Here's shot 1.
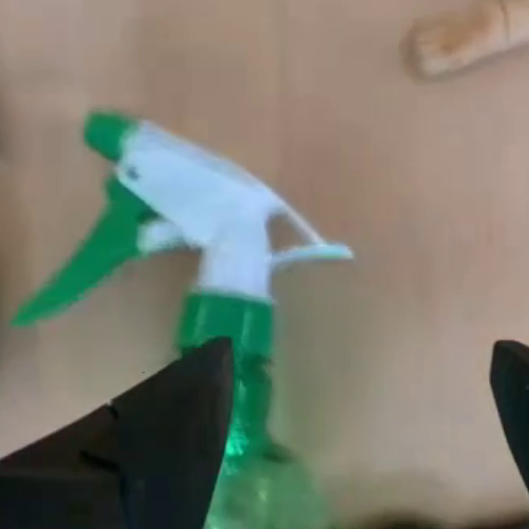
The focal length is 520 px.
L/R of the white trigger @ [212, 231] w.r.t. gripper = left
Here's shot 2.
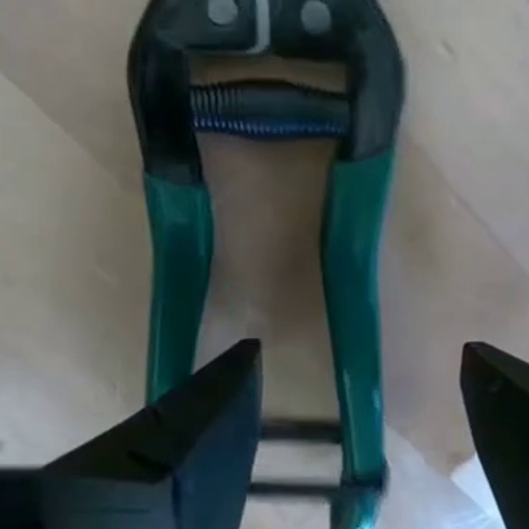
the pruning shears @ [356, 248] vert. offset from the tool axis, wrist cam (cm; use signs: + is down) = -2.6
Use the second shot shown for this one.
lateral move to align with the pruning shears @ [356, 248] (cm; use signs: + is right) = -0.4
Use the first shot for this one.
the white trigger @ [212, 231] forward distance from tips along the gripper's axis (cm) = 5.5
